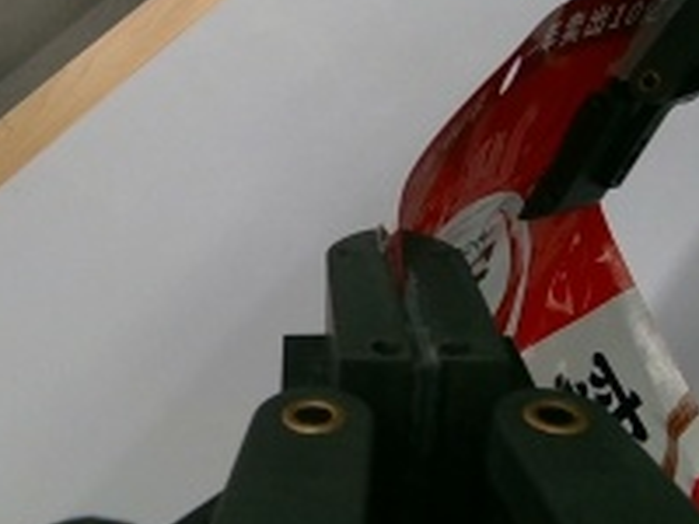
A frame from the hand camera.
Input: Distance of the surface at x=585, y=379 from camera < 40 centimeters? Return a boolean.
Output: True
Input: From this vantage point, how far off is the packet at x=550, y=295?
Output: 19.9 centimeters
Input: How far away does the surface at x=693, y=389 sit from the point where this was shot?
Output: 28.2 centimeters
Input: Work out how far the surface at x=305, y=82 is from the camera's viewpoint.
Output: 43.0 centimeters
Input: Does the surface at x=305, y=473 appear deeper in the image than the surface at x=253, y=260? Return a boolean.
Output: False
